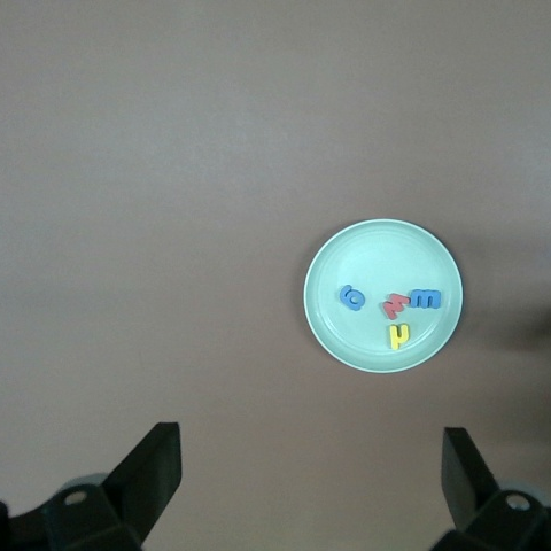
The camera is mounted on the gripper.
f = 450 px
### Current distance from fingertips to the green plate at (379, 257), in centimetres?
42.3 centimetres

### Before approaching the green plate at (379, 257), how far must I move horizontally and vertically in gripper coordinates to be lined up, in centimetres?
5.9 centimetres right, 5.5 centimetres up

